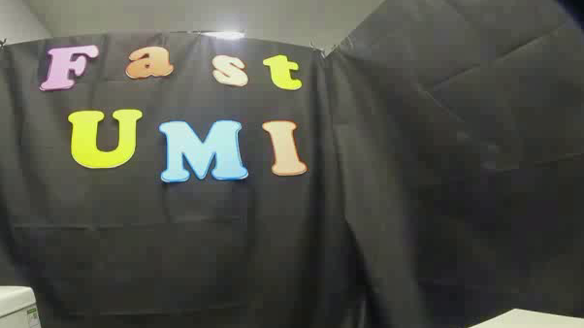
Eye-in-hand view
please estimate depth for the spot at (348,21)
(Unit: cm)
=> It's roughly 273.5 cm from the lens.
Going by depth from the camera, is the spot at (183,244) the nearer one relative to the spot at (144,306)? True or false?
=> False.
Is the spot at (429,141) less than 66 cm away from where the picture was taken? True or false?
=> False.
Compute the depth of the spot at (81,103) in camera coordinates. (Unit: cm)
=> I'd estimate 126.1 cm.
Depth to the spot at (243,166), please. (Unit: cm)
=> I'd say 144.8 cm.
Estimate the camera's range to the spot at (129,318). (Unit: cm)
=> It's 93.3 cm away.
